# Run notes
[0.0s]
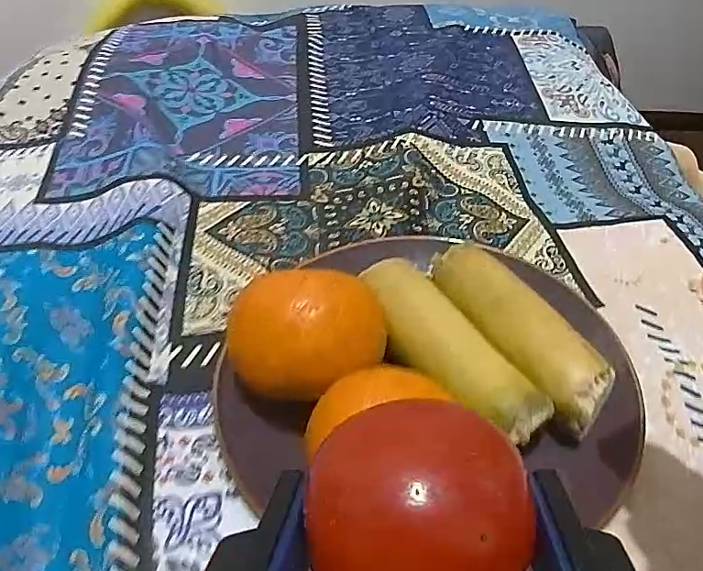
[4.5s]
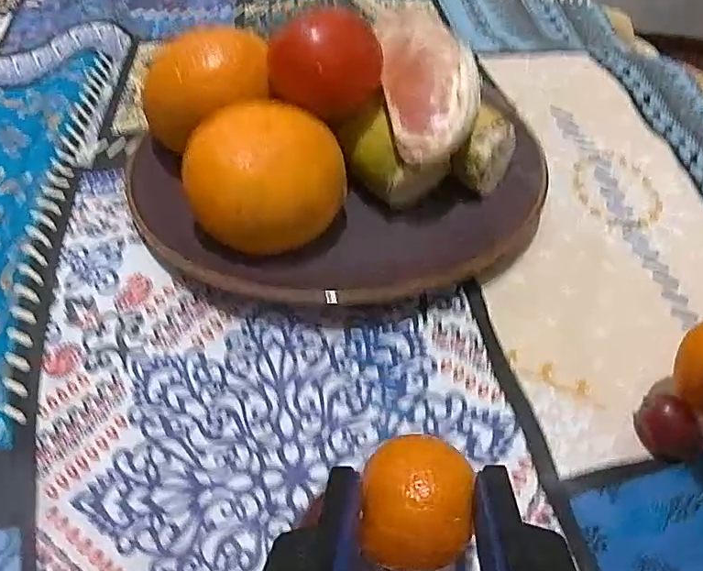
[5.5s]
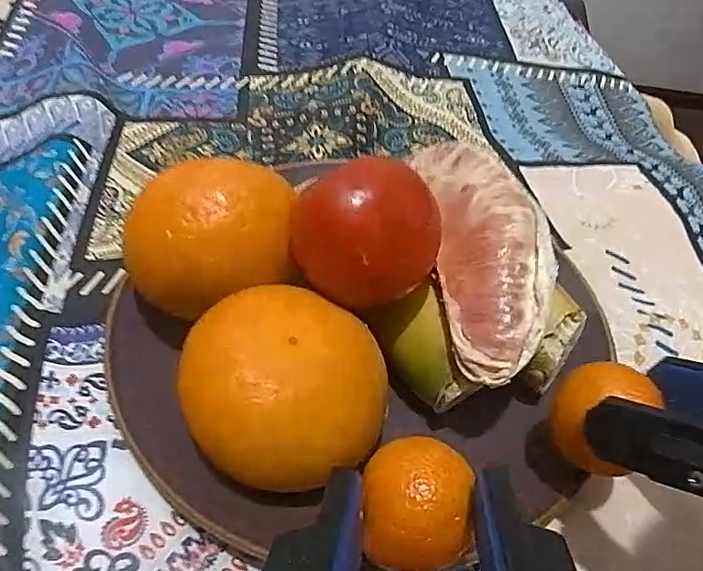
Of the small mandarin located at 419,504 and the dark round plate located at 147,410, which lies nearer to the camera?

the small mandarin

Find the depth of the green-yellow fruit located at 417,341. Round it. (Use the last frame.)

19 cm

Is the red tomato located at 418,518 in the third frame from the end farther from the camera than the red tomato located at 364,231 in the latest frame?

no

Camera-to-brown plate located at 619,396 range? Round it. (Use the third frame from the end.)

24 cm

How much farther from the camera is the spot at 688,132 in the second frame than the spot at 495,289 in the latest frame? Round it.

15 cm

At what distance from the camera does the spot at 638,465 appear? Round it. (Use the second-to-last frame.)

17 cm

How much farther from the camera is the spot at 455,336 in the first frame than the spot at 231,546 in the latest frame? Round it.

8 cm

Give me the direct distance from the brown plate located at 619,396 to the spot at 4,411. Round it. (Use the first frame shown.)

29 cm

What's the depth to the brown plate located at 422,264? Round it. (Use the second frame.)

22 cm

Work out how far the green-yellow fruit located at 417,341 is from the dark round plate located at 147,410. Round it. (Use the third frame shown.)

9 cm

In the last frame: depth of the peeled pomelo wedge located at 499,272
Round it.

18 cm

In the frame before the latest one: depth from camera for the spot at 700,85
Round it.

37 cm

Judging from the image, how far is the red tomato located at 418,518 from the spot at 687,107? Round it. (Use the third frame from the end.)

219 cm

